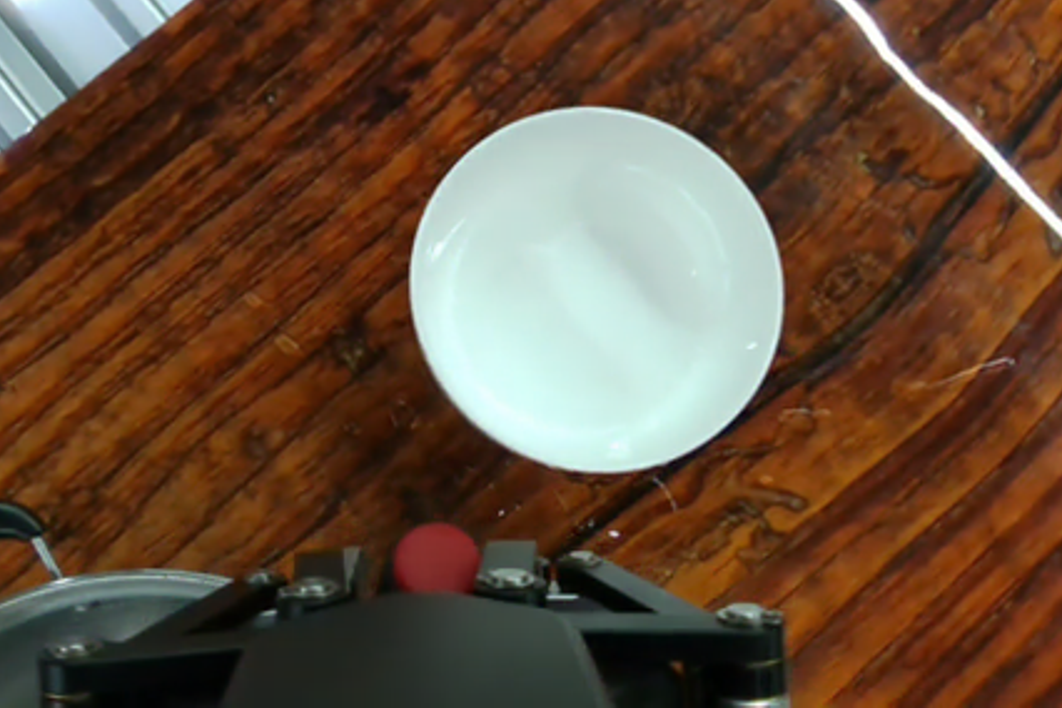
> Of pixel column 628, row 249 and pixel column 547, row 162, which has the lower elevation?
It's pixel column 628, row 249.
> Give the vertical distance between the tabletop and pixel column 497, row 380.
It's 2 cm up.
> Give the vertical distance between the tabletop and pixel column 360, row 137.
It's 0 cm up.
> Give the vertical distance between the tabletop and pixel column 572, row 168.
It's 4 cm up.
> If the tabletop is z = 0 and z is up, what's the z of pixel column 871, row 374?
It's 0 cm up.
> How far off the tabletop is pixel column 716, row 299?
It's 4 cm up.
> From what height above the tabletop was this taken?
It's 53 cm up.
